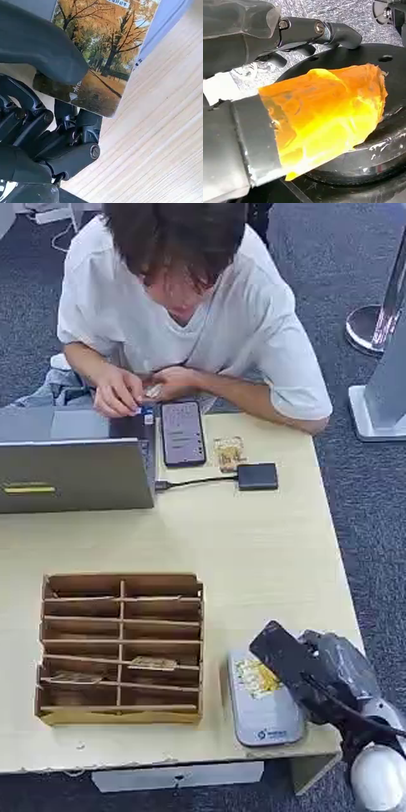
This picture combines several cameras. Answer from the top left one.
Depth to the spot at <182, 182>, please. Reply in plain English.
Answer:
The depth at the spot at <182, 182> is 23.4 cm.
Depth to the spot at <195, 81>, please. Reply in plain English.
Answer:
The depth at the spot at <195, 81> is 18.1 cm.
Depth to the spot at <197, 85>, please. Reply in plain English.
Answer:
The depth at the spot at <197, 85> is 18.3 cm.
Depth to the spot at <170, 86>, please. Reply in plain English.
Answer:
The depth at the spot at <170, 86> is 17.8 cm.
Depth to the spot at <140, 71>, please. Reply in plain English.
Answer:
The depth at the spot at <140, 71> is 16.9 cm.
